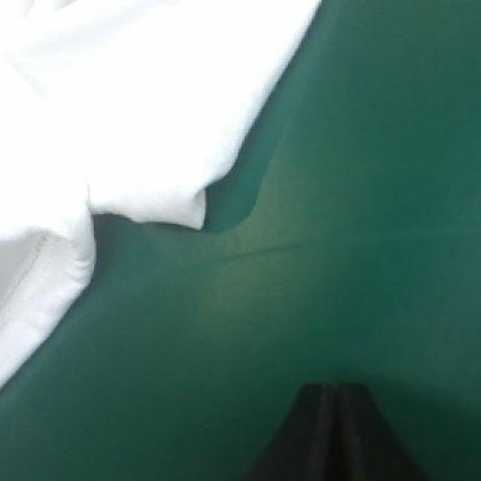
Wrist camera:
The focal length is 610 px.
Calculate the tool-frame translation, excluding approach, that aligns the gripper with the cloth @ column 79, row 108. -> 2.6 in to the left, 2.2 in up
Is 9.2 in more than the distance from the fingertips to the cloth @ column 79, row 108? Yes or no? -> yes
